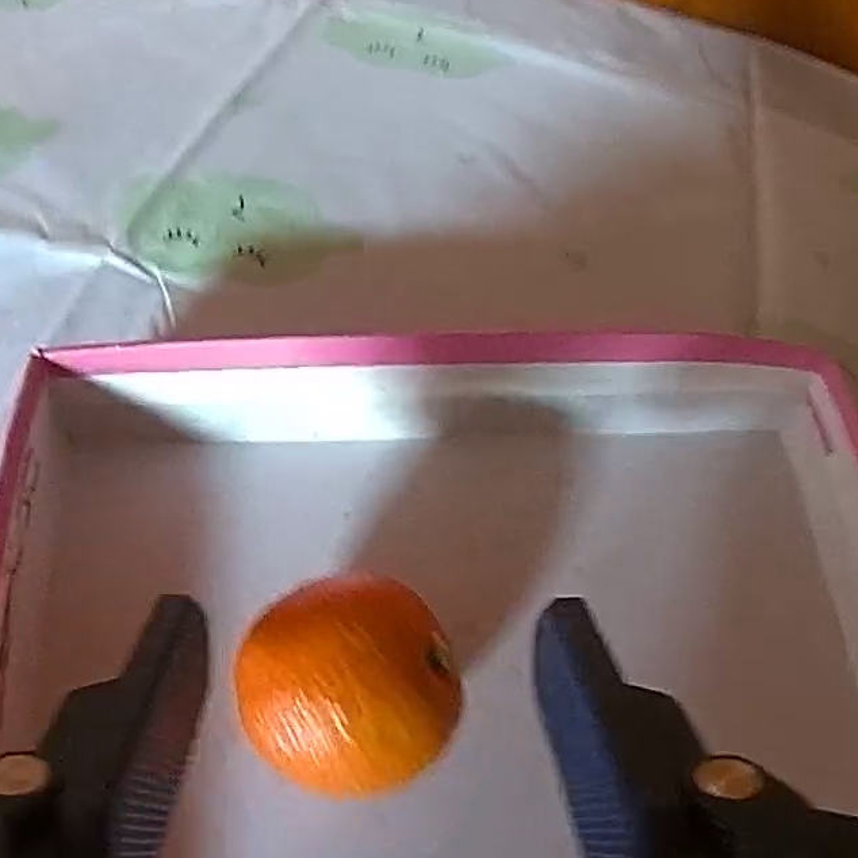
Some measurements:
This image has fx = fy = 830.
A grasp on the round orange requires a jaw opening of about 34mm.
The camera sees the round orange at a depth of 107mm.
